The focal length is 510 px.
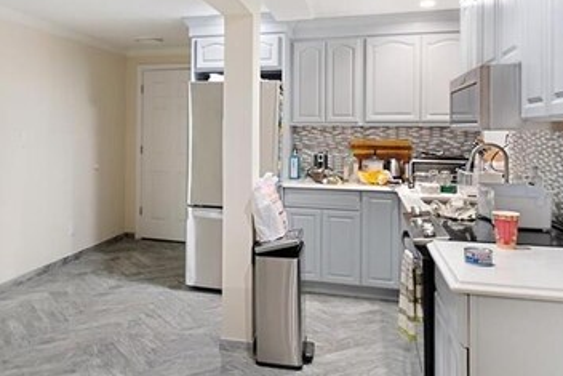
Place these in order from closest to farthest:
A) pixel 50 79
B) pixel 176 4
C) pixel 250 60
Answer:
pixel 250 60 < pixel 176 4 < pixel 50 79

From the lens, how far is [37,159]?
14.7 ft

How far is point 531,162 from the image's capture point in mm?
3420

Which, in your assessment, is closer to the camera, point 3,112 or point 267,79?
point 3,112

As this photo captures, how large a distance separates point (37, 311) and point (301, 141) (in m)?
2.84

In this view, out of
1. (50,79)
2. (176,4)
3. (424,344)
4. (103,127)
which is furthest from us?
(103,127)

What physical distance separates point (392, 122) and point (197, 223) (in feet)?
6.41

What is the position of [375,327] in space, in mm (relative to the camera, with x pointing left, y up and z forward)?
(-626, -957, 3847)

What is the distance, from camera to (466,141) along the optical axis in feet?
15.9

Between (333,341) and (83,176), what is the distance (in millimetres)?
3226

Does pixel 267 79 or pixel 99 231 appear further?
pixel 99 231

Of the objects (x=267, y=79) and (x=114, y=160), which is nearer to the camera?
(x=267, y=79)

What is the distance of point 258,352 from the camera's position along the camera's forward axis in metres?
3.15

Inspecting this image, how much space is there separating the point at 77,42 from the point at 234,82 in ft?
8.65

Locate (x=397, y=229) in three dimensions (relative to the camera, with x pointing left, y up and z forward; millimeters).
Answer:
(-897, -313, 4321)

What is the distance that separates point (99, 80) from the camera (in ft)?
18.0

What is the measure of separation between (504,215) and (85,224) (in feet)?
14.5

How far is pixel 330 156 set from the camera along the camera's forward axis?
5093 mm

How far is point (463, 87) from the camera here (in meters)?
2.74

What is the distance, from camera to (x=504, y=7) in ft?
8.05

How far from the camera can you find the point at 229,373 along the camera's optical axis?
3.02m

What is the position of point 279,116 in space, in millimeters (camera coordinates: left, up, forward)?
(32, 611, 4267)

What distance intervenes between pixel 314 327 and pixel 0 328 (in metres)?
2.18
